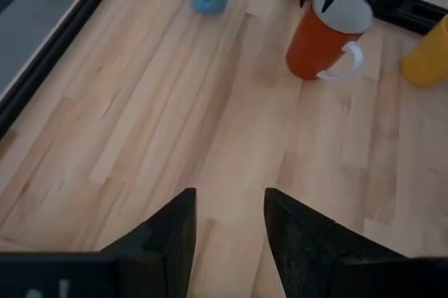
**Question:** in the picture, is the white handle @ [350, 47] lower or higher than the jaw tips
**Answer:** Higher.

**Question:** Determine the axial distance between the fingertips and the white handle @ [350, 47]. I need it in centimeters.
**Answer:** 33.2 centimeters.

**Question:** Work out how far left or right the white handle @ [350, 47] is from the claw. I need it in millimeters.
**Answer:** Right 193 millimeters.

